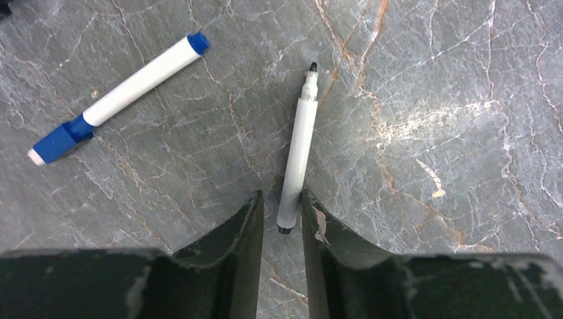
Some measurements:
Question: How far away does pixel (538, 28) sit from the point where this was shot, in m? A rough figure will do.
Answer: 0.11 meters.

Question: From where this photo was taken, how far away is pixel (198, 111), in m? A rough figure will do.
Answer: 0.14 meters.

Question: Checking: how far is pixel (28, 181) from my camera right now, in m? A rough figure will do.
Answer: 0.17 meters.

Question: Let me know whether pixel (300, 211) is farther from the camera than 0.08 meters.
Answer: Yes.

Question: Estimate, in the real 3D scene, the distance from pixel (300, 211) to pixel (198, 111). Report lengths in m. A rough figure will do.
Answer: 0.07 meters.

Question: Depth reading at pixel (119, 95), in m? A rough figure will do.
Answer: 0.13 meters.

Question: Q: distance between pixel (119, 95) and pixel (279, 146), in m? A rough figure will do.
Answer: 0.08 meters.

